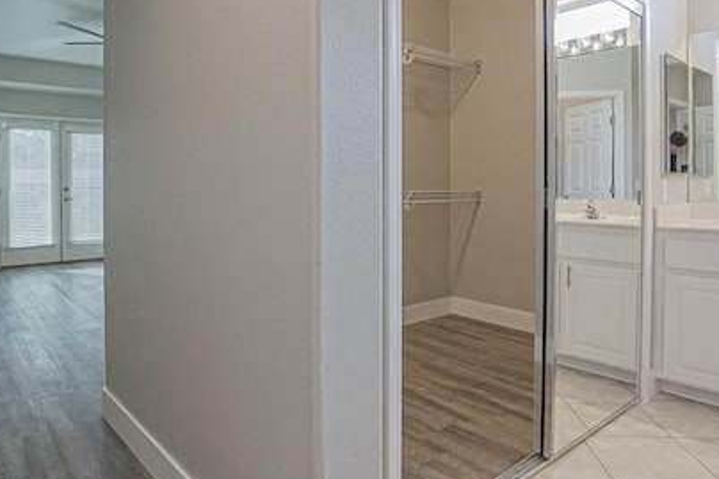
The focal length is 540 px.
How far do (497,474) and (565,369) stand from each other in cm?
74

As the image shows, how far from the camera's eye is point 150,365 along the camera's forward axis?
2087mm

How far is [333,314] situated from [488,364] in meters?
2.21

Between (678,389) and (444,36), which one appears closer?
(678,389)

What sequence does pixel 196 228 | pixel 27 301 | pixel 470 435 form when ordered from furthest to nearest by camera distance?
pixel 27 301 > pixel 470 435 > pixel 196 228

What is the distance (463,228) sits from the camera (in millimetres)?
3912

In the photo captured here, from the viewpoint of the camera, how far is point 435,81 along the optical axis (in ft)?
12.5

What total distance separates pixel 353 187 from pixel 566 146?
150cm

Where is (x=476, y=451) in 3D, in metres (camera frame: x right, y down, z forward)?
(0.47, 0.85, 2.30)

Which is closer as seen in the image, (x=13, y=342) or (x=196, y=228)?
(x=196, y=228)

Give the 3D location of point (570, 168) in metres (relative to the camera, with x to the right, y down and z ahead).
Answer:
(0.95, -0.33, 2.47)

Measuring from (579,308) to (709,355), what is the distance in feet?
2.11

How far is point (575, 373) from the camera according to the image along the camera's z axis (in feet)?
8.81

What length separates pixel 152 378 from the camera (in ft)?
6.81

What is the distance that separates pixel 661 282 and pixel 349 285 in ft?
7.08

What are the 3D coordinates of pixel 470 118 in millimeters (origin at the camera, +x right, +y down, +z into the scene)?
(782, -862, 3803)

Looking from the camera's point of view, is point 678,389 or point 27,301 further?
point 27,301

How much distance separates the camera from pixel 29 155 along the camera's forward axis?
6.96 metres

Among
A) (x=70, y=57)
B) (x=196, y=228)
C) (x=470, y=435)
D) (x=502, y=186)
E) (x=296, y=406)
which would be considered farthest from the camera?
(x=70, y=57)

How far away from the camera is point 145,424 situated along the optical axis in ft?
7.08

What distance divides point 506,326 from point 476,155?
3.88 ft

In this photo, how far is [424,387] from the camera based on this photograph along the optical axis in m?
2.95

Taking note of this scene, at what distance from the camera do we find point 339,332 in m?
1.28
